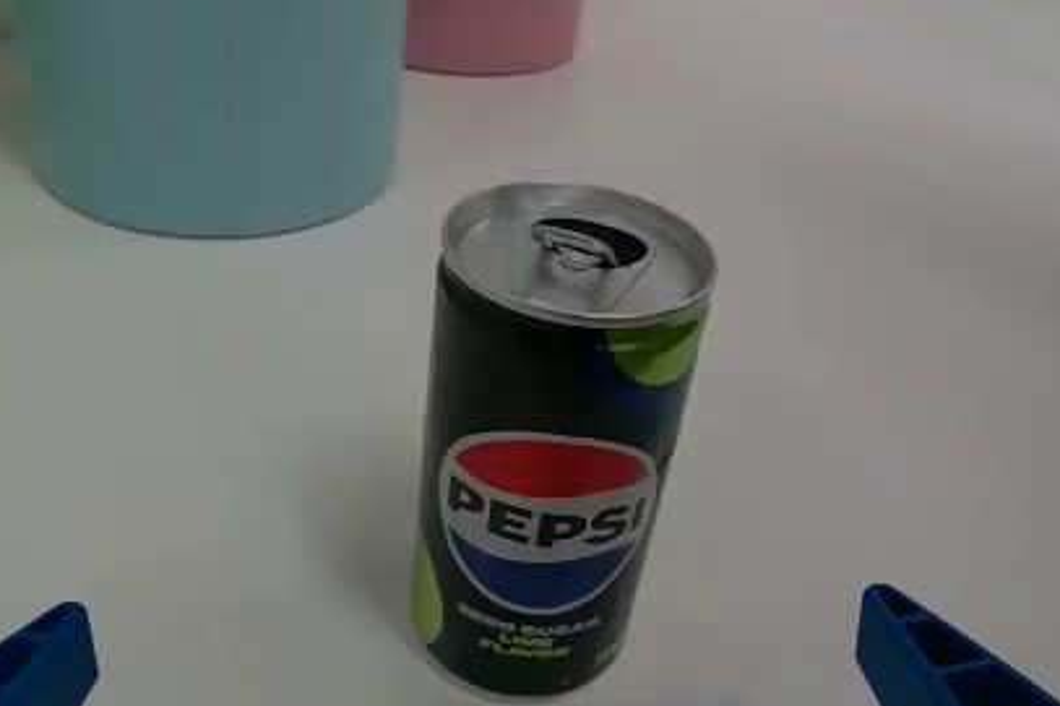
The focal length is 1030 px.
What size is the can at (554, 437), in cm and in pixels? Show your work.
Physical size ≈ 11.2 cm
Endpoints: (520, 693), (588, 185)
Size in the image = √((588 - 520)² + (693 - 185)²) = 513 px
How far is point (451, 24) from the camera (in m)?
0.542
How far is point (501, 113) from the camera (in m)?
0.520
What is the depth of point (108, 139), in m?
0.369
